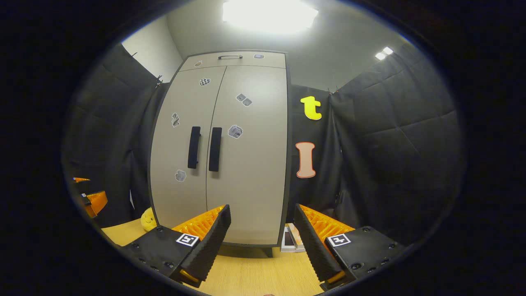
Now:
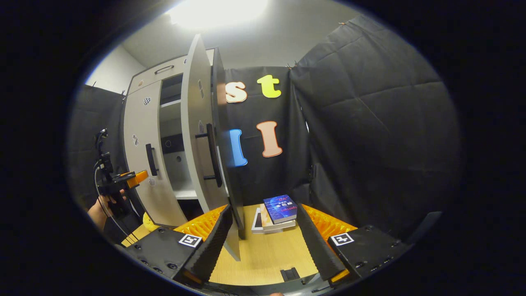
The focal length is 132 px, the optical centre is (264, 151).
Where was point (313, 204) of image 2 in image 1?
hidden
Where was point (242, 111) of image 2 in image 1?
hidden
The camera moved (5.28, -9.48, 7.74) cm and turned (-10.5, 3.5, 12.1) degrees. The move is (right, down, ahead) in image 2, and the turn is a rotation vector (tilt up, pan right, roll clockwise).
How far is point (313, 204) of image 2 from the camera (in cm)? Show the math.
Same point in image 1: hidden, so can't triangulate
Depth by eye ≈ 47.1 cm
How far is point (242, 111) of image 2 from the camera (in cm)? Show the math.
Same point in image 1: hidden, so can't triangulate
Depth by eye ≈ 48.5 cm
